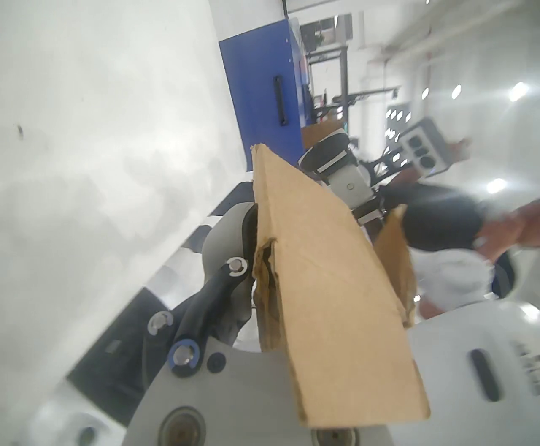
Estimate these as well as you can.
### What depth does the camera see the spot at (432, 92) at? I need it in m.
5.382

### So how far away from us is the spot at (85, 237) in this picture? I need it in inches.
8.2

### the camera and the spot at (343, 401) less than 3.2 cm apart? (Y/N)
N

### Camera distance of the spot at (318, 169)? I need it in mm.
242

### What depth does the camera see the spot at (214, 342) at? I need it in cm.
6.4

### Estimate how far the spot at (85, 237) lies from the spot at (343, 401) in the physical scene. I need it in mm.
266

